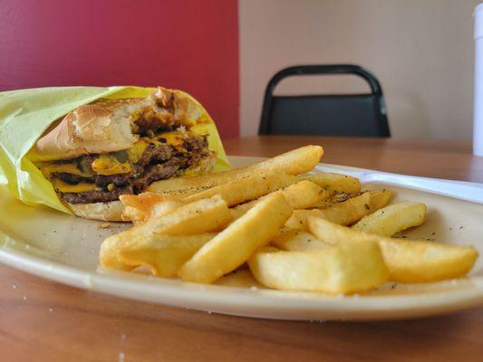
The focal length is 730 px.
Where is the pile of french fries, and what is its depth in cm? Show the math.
Pixel: (279, 230)
Endpoints: (108, 238), (475, 252)
Size in pixels = √((475 - 108)² + (252 - 238)²) = 367 px
Physical size ≈ 15.2 cm
Depth = focal length · physical size / size in pixels = 730 · 15.2 / 367 = 30.2 cm
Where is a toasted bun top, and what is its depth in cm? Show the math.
Pixel: (112, 125)
Endpoints: (33, 148), (194, 100)
Size in pixels = √((194 - 33)² + (148 - 100)²) = 168 px
Physical size ≈ 9.8 cm
Depth = focal length · physical size / size in pixels = 730 · 9.8 / 168 = 42.6 cm
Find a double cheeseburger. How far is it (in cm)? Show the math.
Pixel: (121, 149)
Endpoints: (43, 175), (208, 119)
Size in pixels = √((208 - 43)² + (175 - 119)²) = 174 px
Physical size ≈ 10.3 cm
Depth = focal length · physical size / size in pixels = 730 · 10.3 / 174 = 43.2 cm
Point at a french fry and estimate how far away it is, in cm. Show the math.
Pixel: (218, 178)
Endpoints: (148, 189), (322, 155)
Size in pixels = √((322 - 148)² + (189 - 155)²) = 177 px
Physical size ≈ 9.7 cm
Depth = focal length · physical size / size in pixels = 730 · 9.7 / 177 = 40.0 cm
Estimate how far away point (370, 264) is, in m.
0.266
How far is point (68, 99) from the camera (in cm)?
44.9
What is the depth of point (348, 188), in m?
0.391
